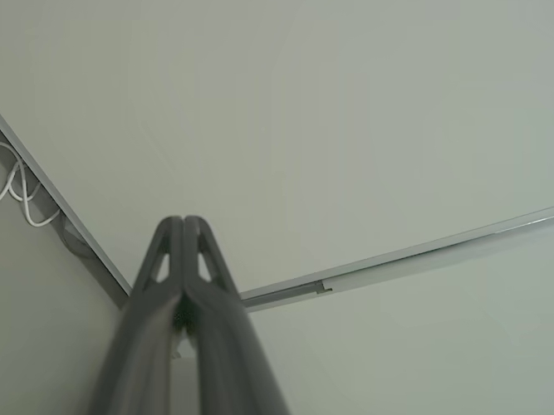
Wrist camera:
Query: Is point 321,269 more distant from the camera than 200 cm? Yes or no?
Result: No.
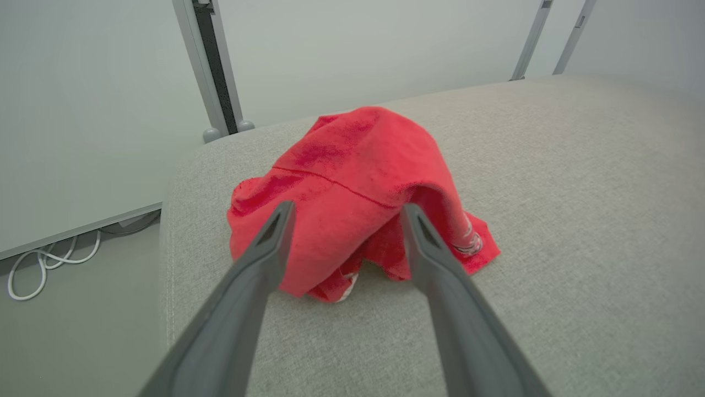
Query: Is point 480,197 more distant from the camera than 10 cm? Yes or no?
Result: Yes.
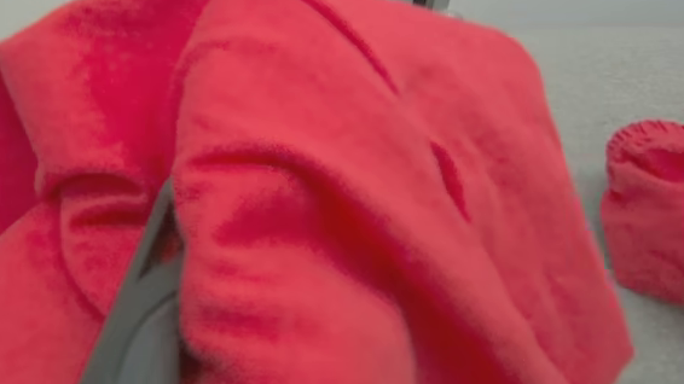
Query: Is point 635,242 more distant from the camera than 20 cm? Yes or no?
Result: Yes.
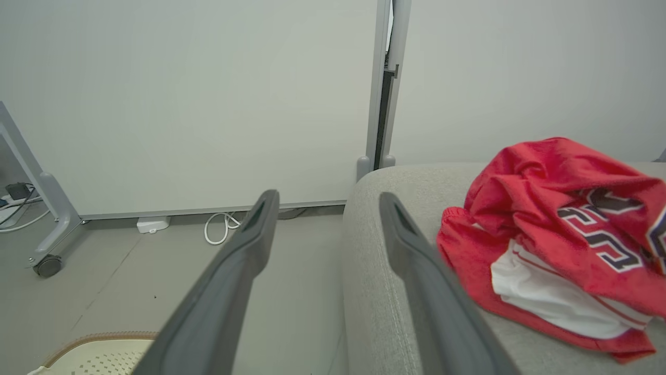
Query: Is point 494,313 more distant from the camera than 10 cm? Yes or no?
Result: Yes.
